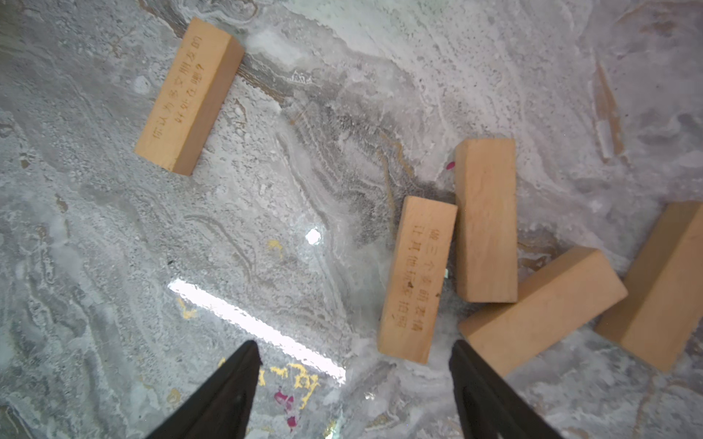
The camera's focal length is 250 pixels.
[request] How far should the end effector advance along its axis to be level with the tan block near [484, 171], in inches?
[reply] 2.2 inches
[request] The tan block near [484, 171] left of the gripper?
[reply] no
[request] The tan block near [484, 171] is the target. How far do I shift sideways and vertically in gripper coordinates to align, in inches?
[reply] right 2.5 inches and up 2.0 inches
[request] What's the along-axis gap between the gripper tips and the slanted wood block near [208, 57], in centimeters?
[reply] 8.7 centimeters
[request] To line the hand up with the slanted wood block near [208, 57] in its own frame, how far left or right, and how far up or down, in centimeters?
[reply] left 7.6 centimeters and up 9.9 centimeters
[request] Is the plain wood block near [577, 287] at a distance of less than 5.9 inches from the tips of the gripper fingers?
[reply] yes
